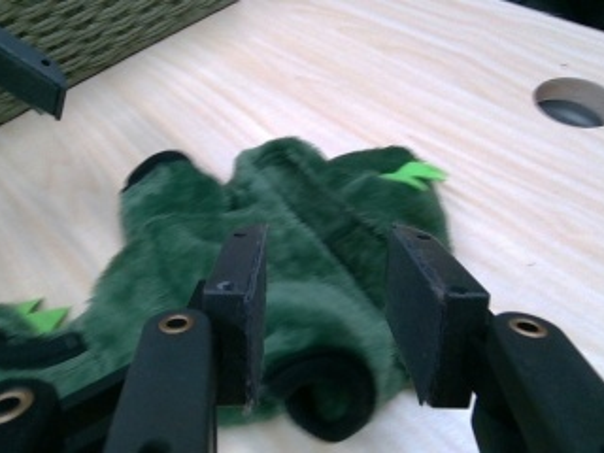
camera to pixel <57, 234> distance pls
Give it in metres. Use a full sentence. Relative to the camera, pixel <57, 234> sits at a depth of 0.236 metres.
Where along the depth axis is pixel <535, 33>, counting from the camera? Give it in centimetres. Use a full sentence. Relative to the camera, pixel <535, 33> sits at a depth of 31.5 centimetres.
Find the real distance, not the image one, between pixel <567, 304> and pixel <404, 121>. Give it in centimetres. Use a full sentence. Pixel <567, 304> and pixel <404, 121> sit about 14.1 centimetres from each other.
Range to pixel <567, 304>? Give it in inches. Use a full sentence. The camera sees pixel <567, 304> at a depth of 7.6 inches.
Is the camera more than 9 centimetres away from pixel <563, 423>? Nope.
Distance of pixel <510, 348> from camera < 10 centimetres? Yep.
